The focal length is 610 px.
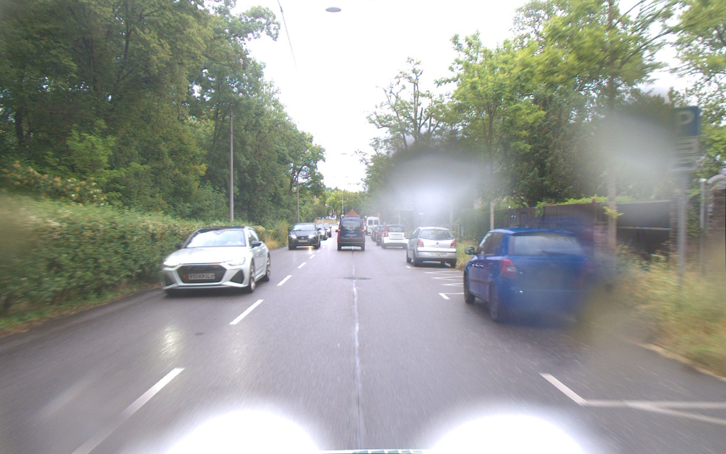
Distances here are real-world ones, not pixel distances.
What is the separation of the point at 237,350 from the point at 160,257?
29.9 feet

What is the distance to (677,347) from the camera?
24.4 feet

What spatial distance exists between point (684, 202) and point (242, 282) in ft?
36.3

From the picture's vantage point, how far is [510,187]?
3298 centimetres

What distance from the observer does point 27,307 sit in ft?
34.3

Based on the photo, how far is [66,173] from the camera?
26464mm

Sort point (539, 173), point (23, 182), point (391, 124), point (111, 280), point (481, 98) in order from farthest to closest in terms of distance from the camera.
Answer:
point (391, 124), point (539, 173), point (23, 182), point (481, 98), point (111, 280)

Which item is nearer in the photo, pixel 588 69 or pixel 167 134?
pixel 588 69

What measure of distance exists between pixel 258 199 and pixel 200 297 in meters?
54.5

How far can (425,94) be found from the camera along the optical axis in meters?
50.8

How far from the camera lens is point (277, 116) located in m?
65.1

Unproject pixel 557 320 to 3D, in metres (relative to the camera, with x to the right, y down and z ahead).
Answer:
(3.01, 1.47, 9.76)

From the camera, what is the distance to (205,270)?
1358 centimetres

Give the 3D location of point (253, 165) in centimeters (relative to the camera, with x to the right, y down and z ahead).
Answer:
(-1180, -556, 6219)

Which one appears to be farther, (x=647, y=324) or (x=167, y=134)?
(x=167, y=134)

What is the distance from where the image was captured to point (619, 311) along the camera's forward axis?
942 cm

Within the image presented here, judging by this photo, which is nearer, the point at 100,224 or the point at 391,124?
the point at 100,224

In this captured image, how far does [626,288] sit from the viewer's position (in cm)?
1118

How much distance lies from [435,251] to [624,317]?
13.8 meters

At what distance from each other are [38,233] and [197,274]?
454 cm

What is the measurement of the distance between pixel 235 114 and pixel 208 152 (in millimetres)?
4623

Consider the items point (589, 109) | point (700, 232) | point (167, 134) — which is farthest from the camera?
point (167, 134)

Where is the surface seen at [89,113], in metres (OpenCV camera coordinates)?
(-12.85, -4.83, 28.08)
